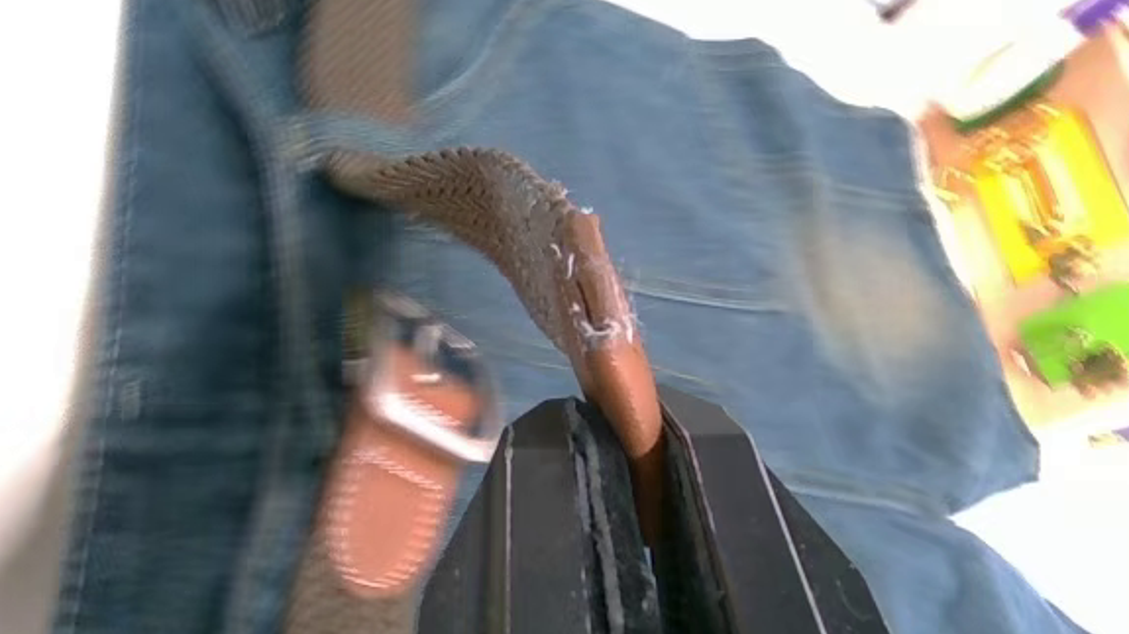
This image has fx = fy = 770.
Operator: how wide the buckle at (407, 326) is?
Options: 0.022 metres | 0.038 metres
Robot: 0.038 metres
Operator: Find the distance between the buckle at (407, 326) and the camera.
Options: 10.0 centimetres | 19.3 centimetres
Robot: 19.3 centimetres
